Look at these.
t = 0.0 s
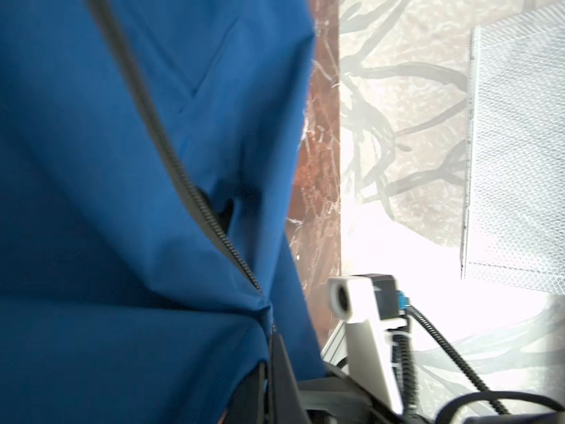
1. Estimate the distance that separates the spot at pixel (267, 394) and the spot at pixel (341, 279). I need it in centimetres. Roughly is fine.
Approx. 14 centimeters
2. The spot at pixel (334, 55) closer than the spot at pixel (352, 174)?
Yes
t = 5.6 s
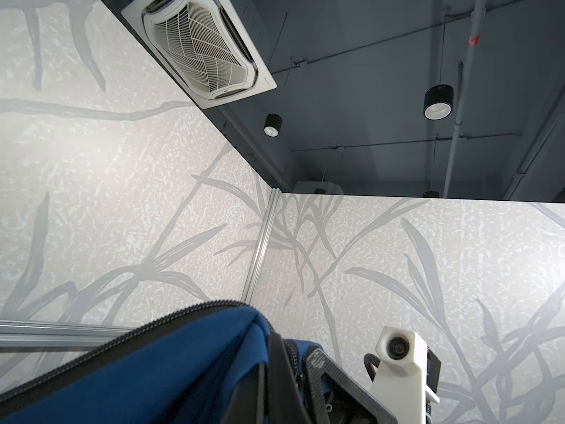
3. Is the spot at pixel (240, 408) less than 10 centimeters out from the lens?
Yes
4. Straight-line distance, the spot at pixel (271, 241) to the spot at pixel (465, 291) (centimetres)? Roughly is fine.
Approx. 60 centimeters
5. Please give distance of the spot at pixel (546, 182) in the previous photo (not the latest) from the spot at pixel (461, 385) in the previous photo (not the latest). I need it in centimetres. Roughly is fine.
Approx. 40 centimeters
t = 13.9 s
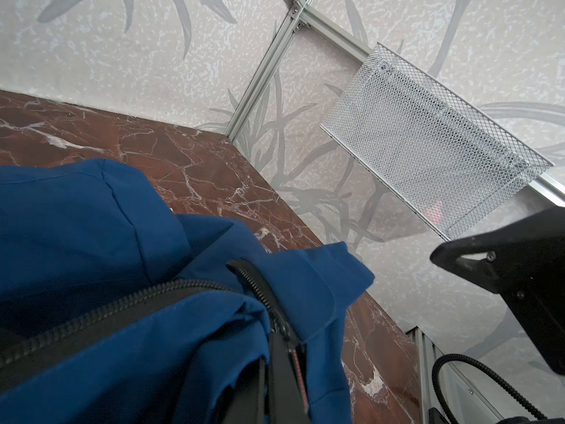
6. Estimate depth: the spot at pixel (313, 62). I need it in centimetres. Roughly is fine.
Approx. 64 centimeters
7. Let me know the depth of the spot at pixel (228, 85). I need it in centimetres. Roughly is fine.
Approx. 65 centimeters
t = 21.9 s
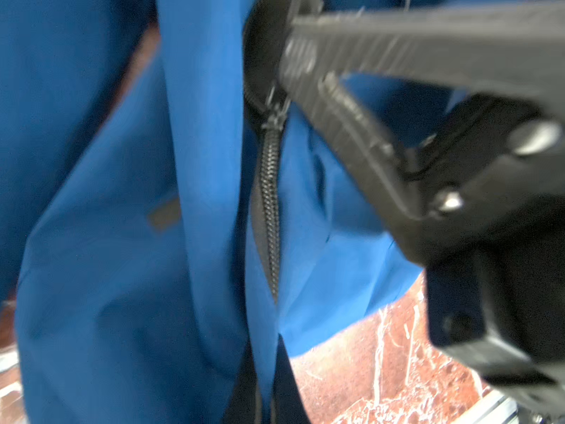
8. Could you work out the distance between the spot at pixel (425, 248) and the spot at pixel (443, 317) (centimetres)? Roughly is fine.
Approx. 2 centimeters
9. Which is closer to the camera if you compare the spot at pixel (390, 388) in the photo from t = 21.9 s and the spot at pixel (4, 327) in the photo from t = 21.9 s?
The spot at pixel (4, 327) in the photo from t = 21.9 s
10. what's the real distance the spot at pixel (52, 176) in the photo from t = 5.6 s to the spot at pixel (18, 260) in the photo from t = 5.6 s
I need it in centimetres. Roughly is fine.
Approx. 14 centimeters
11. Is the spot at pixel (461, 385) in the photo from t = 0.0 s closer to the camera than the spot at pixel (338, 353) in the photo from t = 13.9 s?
No
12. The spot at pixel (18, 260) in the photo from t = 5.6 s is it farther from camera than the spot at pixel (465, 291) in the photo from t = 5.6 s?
No
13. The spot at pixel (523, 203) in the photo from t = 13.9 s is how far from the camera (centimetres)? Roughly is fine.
Approx. 50 centimeters
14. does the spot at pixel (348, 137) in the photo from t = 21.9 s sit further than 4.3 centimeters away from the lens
Yes
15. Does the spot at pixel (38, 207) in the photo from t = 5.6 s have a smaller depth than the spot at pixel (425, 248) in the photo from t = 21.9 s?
No
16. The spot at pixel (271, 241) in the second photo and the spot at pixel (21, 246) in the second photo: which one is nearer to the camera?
The spot at pixel (21, 246) in the second photo
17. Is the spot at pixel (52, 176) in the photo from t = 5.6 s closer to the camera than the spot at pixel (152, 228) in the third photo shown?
No
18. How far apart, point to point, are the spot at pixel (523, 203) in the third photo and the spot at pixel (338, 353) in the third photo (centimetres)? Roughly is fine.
Approx. 57 centimeters
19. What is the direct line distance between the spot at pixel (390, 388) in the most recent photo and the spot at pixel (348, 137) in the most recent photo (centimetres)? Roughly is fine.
Approx. 26 centimeters
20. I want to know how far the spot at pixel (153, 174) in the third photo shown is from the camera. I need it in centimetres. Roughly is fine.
Approx. 38 centimeters
